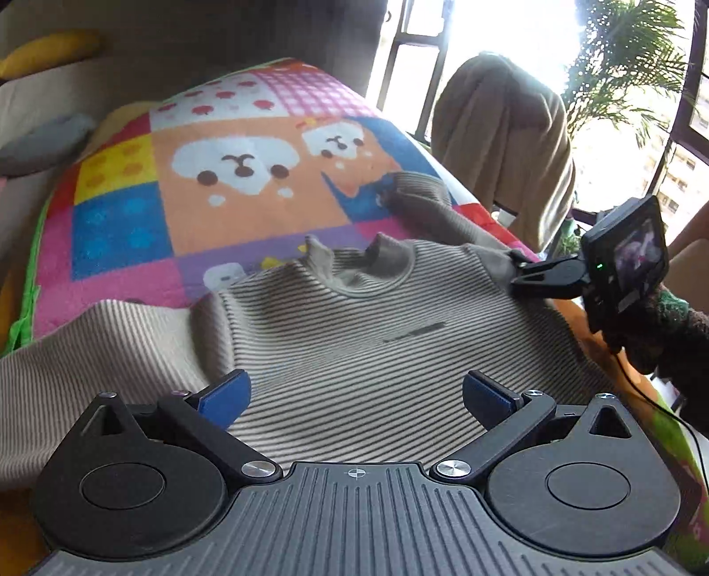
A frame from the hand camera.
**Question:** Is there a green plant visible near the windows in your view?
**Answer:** Yes, there is a leafy green plant by the windows.

**Question:** Based on this photo, what's the distance between the grey-and-white striped sweater at <354, 319> and the colourful cartoon blanket at <132, 230>? A rough figure will do. Answer in a sentence.
**Answer:** The distance of the grey-and-white striped sweater at <354, 319> from the colourful cartoon blanket at <132, 230> is about 22 centimeters.

**Question:** Camera distance of the colourful cartoon blanket at <132, 230>? A rough figure will do. Answer in a sentence.
**Answer:** In camera coordinates, the colourful cartoon blanket at <132, 230> has a depth of 25 centimeters.

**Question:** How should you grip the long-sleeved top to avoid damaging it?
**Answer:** Gently pinch the fabric without snagging it

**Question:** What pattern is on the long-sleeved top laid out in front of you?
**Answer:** Thin horizontal stripes

**Question:** From the camera's point of view, which is nearer: point <517, 54> or the grey-and-white striped sweater at <354, 319>? Answer in a sentence.
**Answer:** When point <517, 54> and the grey-and-white striped sweater at <354, 319> are compared by distance to the camera, the closer is the grey-and-white striped sweater at <354, 319>.

